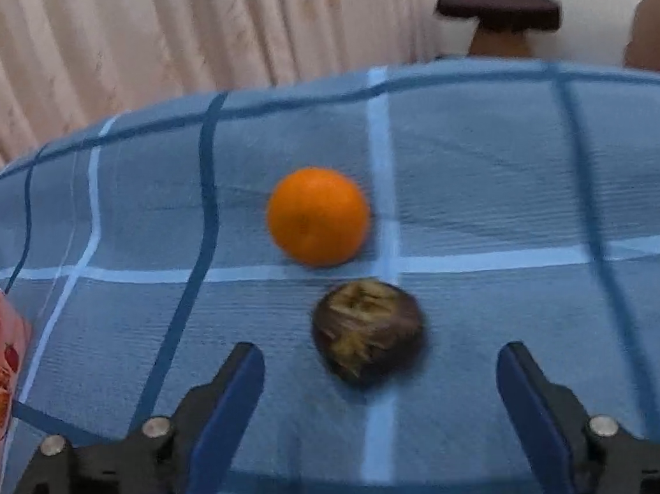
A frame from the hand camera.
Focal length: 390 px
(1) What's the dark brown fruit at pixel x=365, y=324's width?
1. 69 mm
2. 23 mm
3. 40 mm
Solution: 3. 40 mm
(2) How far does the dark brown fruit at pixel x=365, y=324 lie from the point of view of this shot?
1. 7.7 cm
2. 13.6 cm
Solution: 2. 13.6 cm
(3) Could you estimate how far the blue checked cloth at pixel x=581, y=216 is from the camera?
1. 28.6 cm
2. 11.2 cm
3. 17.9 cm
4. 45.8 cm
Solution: 3. 17.9 cm
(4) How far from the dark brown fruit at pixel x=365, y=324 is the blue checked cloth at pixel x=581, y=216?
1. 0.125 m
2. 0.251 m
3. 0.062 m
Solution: 1. 0.125 m
